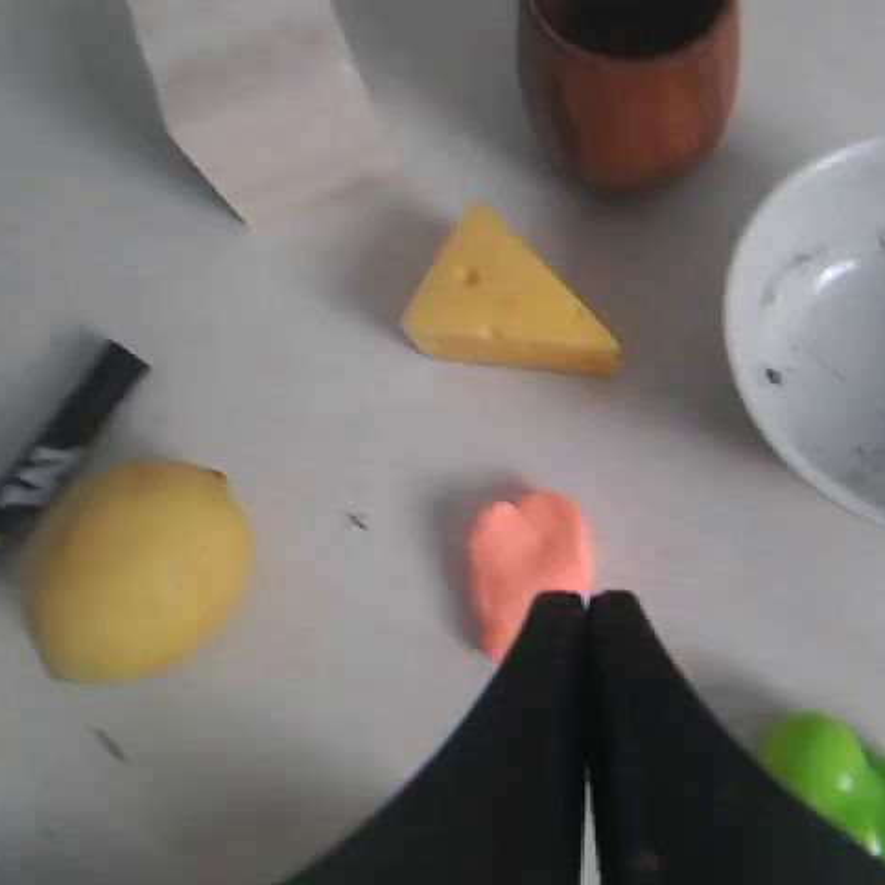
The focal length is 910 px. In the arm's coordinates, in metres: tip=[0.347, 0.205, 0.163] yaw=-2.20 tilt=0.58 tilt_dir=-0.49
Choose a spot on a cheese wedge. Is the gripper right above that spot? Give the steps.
Cheese wedge: pixel (489, 303)
Spot straight below the gripper: (620, 631)
Error right in the picture ~ -0.043 m
Error up in the picture ~ 0.106 m
Picture right, in the arm's axes = (cos(yaw), sin(yaw)) = (cos(-2.20), sin(-2.20)) = (-0.589, -0.808)
Picture up, in the arm's axes = (-sin(yaw), cos(yaw)) = (0.808, -0.589)
Move = error right * picture right + error up * picture up = -0.043 * (-0.589, -0.808) + 0.106 * (0.808, -0.589) = (0.111, -0.028) m
Target = tip + move = (0.347, 0.205) + (0.111, -0.028) = (0.458, 0.177) m
Length of the move = sqrt(0.111**2 + (-0.028)**2) = 0.114 m
Lined up (within 0.02 m)? 0.114 >= 0.02, so no
